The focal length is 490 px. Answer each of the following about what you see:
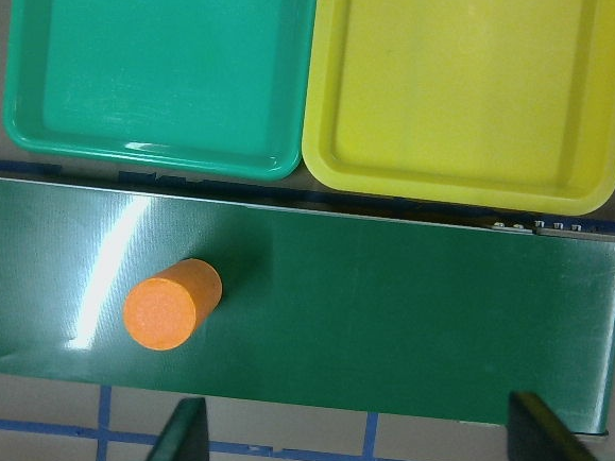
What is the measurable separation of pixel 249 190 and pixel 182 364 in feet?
0.512

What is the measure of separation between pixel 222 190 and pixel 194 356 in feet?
0.473

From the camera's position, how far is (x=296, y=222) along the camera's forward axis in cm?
37.3

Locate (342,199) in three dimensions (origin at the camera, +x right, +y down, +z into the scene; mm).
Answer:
(31, -28, 436)

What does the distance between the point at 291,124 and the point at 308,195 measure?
0.211 feet

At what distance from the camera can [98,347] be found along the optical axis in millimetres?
388

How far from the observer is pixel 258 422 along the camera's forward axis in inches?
17.92

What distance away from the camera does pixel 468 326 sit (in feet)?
1.235

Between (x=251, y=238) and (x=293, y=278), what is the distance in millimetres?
45

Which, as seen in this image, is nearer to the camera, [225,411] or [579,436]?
[579,436]

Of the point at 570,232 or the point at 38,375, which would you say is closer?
the point at 570,232

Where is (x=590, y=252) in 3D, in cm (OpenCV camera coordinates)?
(21.5, 1.7, 36.7)

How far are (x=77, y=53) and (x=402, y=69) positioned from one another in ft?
0.925

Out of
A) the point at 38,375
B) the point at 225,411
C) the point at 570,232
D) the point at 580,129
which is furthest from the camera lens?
the point at 225,411

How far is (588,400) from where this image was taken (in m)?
0.377

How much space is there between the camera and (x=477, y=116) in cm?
42.5

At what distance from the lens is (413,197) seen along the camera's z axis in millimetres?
407

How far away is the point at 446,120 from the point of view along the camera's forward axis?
0.426 meters

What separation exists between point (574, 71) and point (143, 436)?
506 mm

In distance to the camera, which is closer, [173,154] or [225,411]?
[173,154]

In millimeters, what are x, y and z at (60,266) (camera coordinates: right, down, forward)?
(-190, 27, 383)

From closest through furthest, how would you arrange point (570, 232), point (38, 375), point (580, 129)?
point (570, 232) < point (38, 375) < point (580, 129)

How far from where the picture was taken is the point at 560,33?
41.5 centimetres
